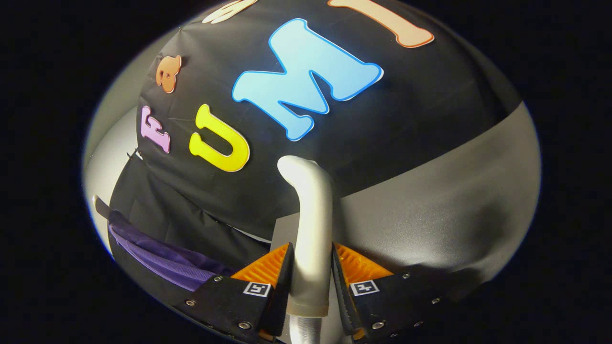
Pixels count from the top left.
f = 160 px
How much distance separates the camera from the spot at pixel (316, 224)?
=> 12.7 cm
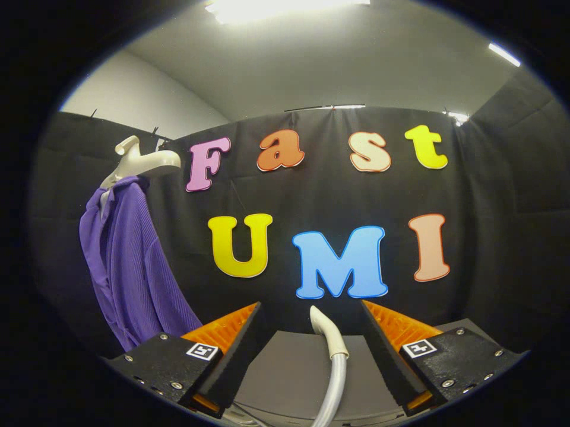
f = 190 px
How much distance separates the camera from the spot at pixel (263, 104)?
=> 254.5 cm
